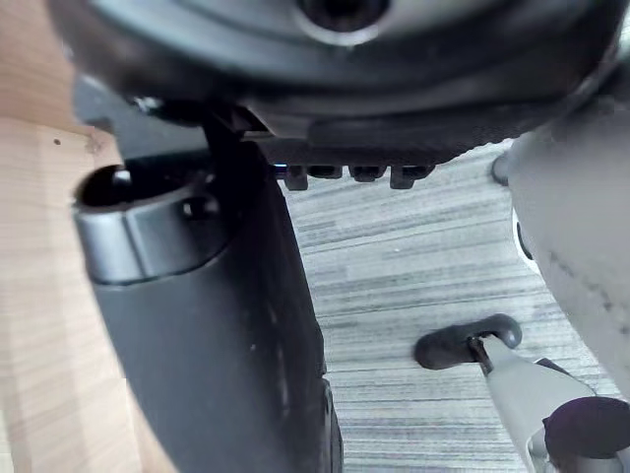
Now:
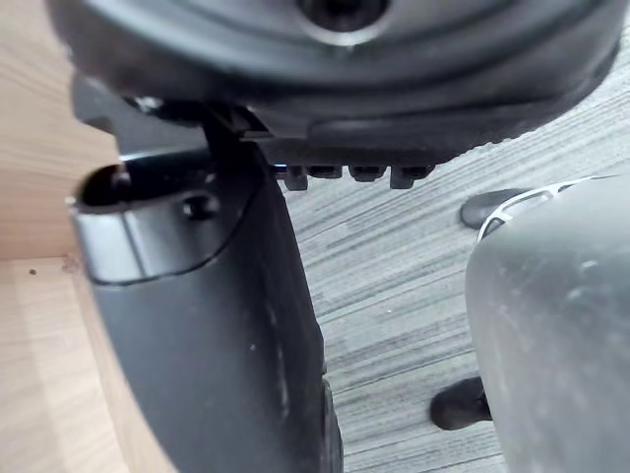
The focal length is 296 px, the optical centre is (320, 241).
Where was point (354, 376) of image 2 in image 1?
[348, 304]
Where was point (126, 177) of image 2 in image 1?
on the gripper
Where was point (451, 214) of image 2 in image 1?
[482, 165]
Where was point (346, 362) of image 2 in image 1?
[342, 289]
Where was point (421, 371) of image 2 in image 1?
[414, 311]
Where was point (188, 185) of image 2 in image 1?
on the gripper
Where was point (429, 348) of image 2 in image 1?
[427, 291]
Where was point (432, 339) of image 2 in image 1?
[432, 283]
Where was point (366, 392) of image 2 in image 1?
[356, 320]
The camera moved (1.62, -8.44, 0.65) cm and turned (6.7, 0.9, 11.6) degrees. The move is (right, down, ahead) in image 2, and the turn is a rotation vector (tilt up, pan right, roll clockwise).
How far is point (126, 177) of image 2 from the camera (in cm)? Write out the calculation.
Same point in image 1: it moves with the camera, so can't triangulate
Depth by eye ≈ 5.1 cm
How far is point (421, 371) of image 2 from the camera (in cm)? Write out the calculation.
Same point in image 1: (414, 311)
Lens distortion: small
Without the rotation = (414, 311) rotated by (-6.7, -0.9, -11.6) degrees = (428, 327)
Shift in y = 327 − 371 = -44 px
Pixels from centre = 327 − 241 = 86 px
Depth = (focal length × move down − pixels from centre × move ahead) / shift = (296 × (-8.44) − 86 × 0.65) / (-44) = (-2498.24 − 55.9) / (-44) = -2554.14 / (-44) = 58.0 cm
